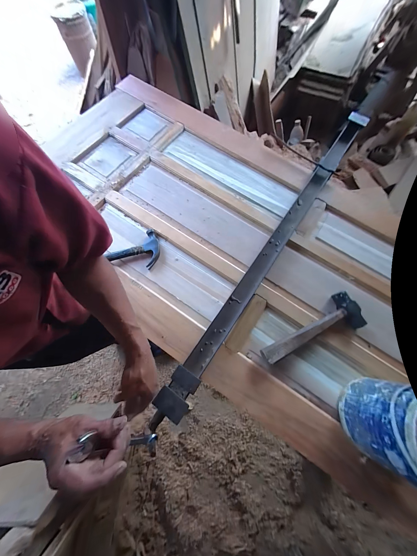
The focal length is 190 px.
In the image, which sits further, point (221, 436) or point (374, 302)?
point (221, 436)

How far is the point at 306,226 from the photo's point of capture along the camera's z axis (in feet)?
2.10

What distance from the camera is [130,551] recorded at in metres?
0.84

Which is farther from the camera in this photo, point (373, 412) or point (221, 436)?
point (221, 436)

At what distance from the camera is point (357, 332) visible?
0.55 metres

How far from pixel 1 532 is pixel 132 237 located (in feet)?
2.78

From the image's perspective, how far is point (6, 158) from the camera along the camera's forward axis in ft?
0.46

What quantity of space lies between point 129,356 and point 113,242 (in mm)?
395

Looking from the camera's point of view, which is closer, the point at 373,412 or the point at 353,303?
the point at 373,412

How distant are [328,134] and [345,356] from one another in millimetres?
1669

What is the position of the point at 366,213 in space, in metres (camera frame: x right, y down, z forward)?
(0.555, -0.225, 0.672)

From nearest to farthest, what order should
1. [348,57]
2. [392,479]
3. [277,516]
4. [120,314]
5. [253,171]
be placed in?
[120,314] < [392,479] < [253,171] < [277,516] < [348,57]

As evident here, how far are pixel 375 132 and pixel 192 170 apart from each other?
6.592 ft

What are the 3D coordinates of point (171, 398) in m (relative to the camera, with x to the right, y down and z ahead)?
(-0.083, 0.267, 0.424)

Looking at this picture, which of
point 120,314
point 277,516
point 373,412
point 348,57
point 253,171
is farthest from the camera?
point 348,57

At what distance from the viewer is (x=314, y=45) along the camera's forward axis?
152.6 cm

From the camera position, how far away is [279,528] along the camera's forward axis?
94.4 centimetres

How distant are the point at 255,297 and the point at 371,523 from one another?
145.5 cm

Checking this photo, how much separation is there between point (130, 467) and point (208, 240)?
45.96 inches

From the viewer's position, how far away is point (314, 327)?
1.704 ft

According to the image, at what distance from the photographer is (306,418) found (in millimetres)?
477

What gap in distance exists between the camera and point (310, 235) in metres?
0.64

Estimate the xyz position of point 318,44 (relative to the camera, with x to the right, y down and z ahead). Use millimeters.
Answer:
(852, -1818, 1492)
